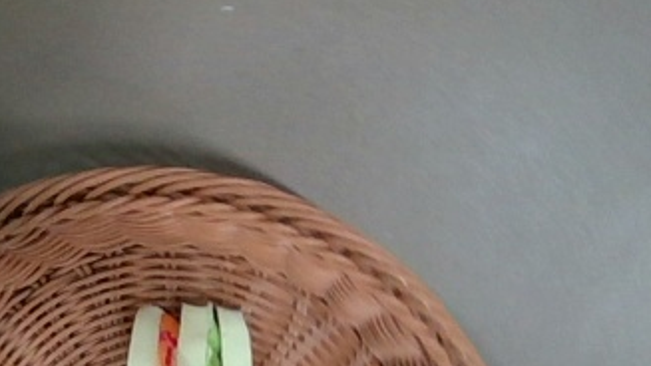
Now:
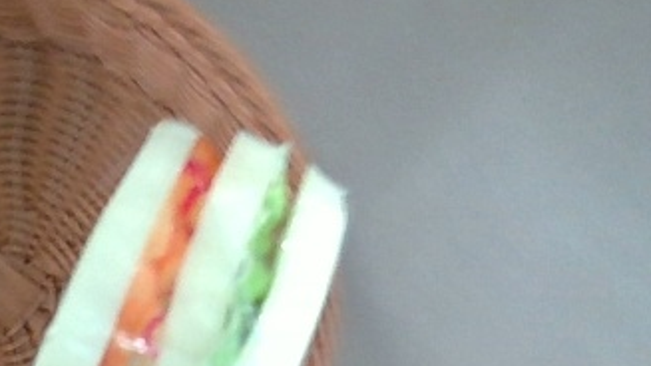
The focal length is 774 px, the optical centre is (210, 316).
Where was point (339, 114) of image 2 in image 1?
[486, 277]
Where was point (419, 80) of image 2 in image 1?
[567, 236]
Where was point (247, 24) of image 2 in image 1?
[385, 201]
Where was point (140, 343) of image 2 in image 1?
moved
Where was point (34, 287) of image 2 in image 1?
out of view
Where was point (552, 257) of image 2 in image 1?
out of view
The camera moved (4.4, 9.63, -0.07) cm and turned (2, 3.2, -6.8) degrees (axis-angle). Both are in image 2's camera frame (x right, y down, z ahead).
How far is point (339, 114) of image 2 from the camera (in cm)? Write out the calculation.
Match in image 1: (486, 277)
Lens distortion: small
Without the rotation = (486, 277) rotated by (-2, -3.2, 6.8) degrees = (439, 334)
Disparity in y = 334 - 114 = 220 px
Pixels from centre = 334 - 316 = 18 px
Depth = (focal length × move down - pixels from centre × move ahead) / disparity = (774 × 9.63 - 18 × (-0.07)) / 220 = (7453.62 - (-1.26)) / 220 = 7454.88 / 220 = 33.9 cm
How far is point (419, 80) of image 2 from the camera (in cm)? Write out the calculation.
Match in image 1: (567, 236)
Lens distortion: small
Without the rotation = (567, 236) rotated by (-2, -3.2, 6.8) degrees = (520, 304)
Disparity in y = 304 - 80 = 224 px
Pixels from centre = 304 - 316 = -12 px
Depth = (focal length × move down - pixels from centre × move ahead) / disparity = (774 × 9.63 - (-12) × (-0.07)) / 224 = (7453.62 - 0.84) / 224 = 7452.78 / 224 = 33.3 cm
